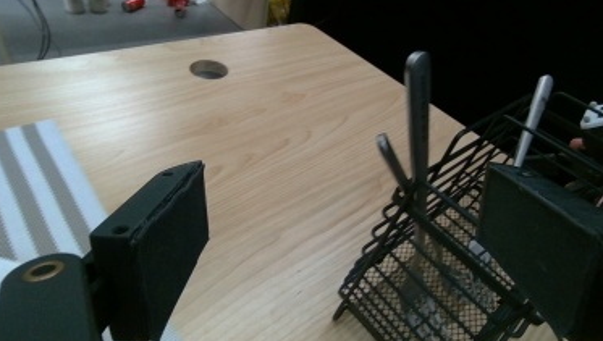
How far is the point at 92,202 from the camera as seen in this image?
0.933ft

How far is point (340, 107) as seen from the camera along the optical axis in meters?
0.450

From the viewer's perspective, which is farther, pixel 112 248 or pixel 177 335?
pixel 177 335

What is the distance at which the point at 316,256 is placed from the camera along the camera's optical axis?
0.287 metres

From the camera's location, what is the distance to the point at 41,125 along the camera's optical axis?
1.097ft

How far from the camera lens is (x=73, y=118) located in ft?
1.143

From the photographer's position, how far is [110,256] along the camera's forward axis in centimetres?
6.4

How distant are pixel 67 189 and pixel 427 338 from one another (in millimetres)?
299

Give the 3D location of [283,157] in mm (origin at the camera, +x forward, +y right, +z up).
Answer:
(363, -18, 14)

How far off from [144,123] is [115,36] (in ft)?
5.558

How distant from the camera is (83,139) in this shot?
1.087 feet

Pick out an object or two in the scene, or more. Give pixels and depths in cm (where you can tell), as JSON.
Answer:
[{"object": "silver handle", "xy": [417, 105], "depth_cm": 13.6}, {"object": "basket", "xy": [455, 275]}]

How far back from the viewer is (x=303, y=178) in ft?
1.137

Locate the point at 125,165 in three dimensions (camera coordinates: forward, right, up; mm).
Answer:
(319, -158, 5)

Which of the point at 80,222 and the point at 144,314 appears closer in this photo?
the point at 144,314

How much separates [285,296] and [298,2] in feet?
4.751

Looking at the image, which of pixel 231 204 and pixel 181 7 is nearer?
pixel 231 204

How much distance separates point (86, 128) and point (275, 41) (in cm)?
31.5
